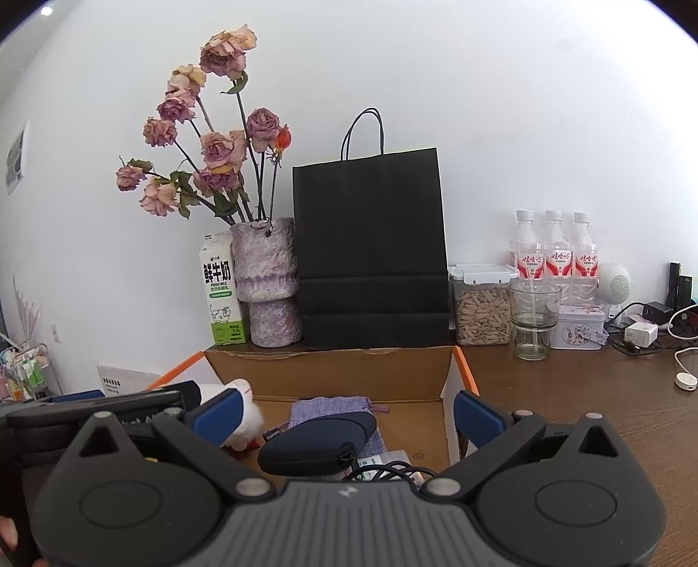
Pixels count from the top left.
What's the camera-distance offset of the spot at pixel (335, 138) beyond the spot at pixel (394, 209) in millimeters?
81mm
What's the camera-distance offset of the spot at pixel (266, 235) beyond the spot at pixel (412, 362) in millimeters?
183mm
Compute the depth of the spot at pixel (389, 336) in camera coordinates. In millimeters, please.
544mm
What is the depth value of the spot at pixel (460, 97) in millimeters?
493mm
